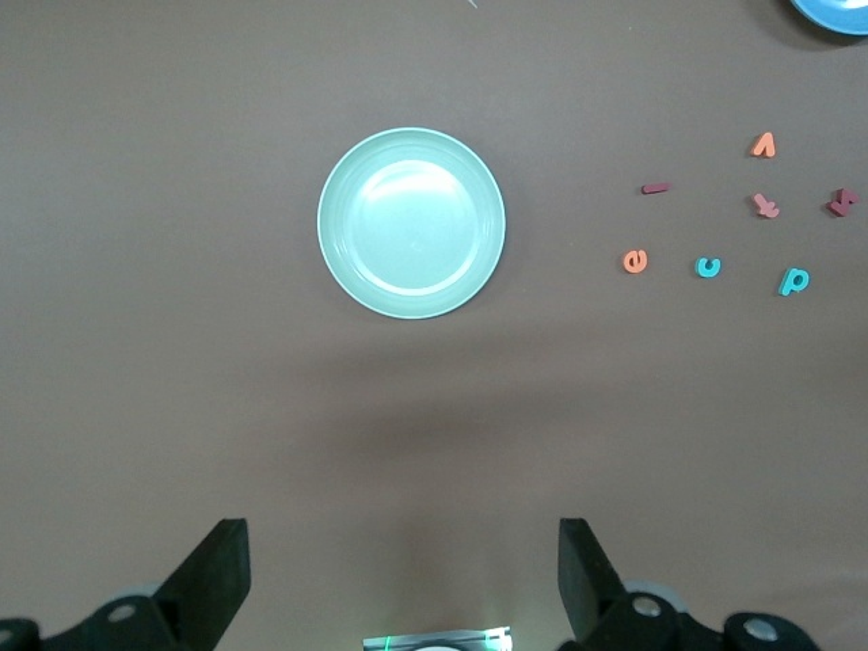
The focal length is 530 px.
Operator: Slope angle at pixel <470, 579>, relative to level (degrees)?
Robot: 0
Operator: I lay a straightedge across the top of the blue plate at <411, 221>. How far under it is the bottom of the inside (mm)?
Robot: 19
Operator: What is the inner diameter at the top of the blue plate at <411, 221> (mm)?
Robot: 185
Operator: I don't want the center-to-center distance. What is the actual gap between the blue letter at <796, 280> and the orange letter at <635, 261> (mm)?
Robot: 154
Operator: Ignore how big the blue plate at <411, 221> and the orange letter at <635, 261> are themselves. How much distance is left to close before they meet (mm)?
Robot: 137
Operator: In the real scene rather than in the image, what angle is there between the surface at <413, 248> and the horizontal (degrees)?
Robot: 1
